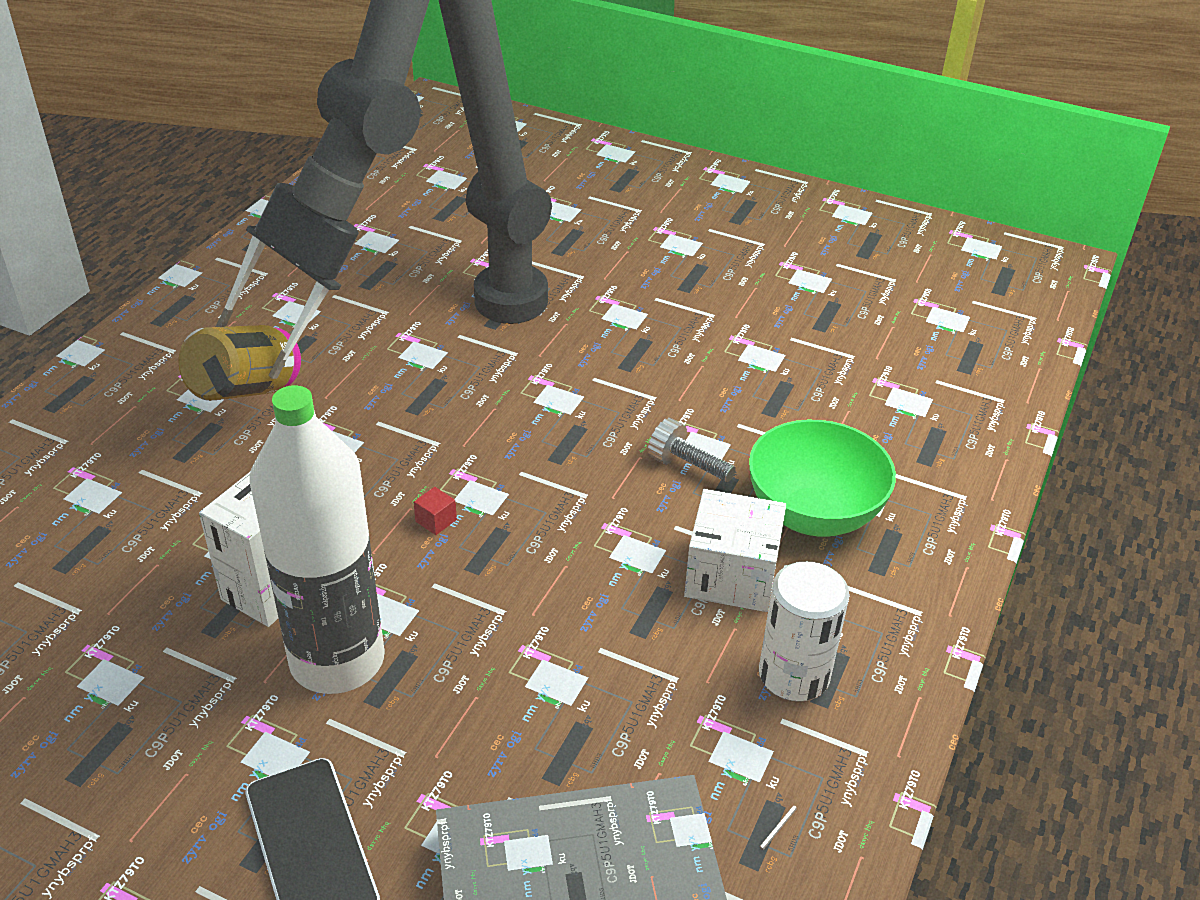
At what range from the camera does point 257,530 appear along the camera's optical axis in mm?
1164

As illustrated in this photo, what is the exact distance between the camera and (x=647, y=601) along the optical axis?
1271mm

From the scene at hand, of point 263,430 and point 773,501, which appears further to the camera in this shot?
point 263,430

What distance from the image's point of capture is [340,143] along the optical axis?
1269mm

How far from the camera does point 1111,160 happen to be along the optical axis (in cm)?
168.0

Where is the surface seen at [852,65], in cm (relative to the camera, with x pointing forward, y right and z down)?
(175.5, 33.9, -51.7)

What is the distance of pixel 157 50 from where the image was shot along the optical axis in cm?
344.9

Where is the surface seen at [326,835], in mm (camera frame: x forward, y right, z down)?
(1064, -223, 314)

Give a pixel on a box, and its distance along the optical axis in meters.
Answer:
(734, 550), 1.225 meters

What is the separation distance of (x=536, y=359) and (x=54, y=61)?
258.1cm

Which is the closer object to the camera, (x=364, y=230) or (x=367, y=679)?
(x=367, y=679)

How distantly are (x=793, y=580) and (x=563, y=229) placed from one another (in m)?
0.783

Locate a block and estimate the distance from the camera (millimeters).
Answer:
(435,510), 1315 millimeters

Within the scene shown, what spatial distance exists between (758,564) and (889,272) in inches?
24.87

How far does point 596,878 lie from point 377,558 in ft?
1.403

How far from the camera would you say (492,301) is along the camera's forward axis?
5.187 feet

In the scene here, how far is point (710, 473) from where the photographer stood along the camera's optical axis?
1387 millimetres

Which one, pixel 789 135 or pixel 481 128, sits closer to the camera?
pixel 481 128

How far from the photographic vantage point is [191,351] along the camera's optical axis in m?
1.316
